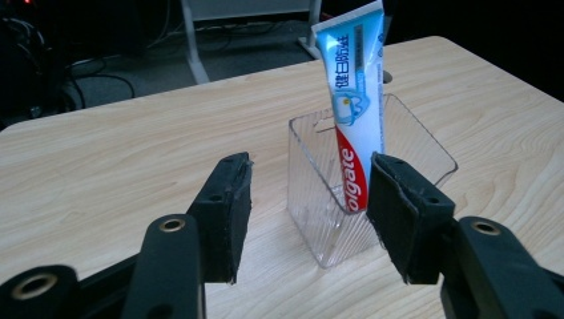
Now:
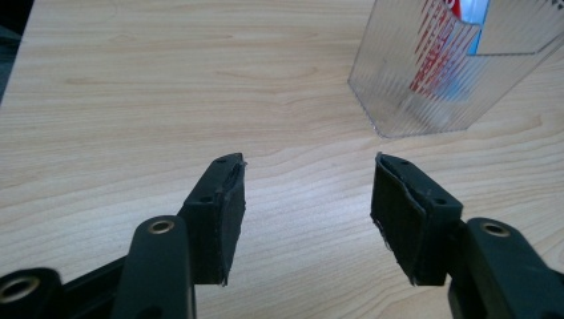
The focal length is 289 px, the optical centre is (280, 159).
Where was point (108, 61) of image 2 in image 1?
[60, 249]
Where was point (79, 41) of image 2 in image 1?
[30, 233]
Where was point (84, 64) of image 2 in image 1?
[37, 260]
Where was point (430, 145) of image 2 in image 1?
[367, 263]
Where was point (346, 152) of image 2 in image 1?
[290, 295]
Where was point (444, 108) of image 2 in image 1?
[368, 239]
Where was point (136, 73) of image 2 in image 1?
[88, 257]
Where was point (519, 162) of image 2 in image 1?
hidden
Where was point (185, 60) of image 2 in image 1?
[133, 226]
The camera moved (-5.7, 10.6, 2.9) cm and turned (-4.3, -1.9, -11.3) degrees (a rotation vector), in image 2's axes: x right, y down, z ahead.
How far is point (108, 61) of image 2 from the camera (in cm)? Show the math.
Same point in image 1: (60, 249)
Lens distortion: small
With the camera's turn undone = (60, 249) rotated by (4.3, 1.9, 11.3) degrees = (67, 182)
Shift in y = 182 - 61 = 121 px
Pixels from centre = 182 - 159 = 23 px
Depth = (focal length * move down - pixels from centre * move ahead) / shift = (289 * 10.6 - 23 * 2.9) / 121 = (3063.4 - 66.7) / 121 = 2996.7 / 121 = 24.8 cm
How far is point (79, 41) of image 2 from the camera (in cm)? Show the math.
Same point in image 1: (30, 233)
Lens distortion: small
With the camera's turn undone = (30, 233) rotated by (4.3, 1.9, 11.3) degrees = (41, 161)
Shift in y = 161 - 41 = 120 px
Pixels from centre = 161 - 159 = 2 px
Depth = (focal length * move down - pixels from centre * move ahead) / shift = (289 * 10.6 - 2 * 2.9) / 120 = (3063.4 - 5.8) / 120 = 3057.6 / 120 = 25.5 cm
